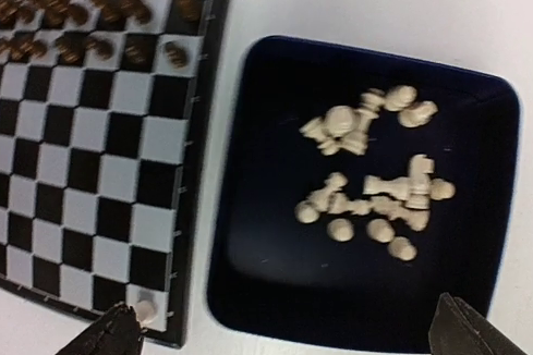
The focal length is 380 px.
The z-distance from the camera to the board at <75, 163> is two hundred sixty-one millimetres.
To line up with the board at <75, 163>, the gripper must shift left.
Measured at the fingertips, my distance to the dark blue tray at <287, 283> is one hundred seventy-seven millimetres.
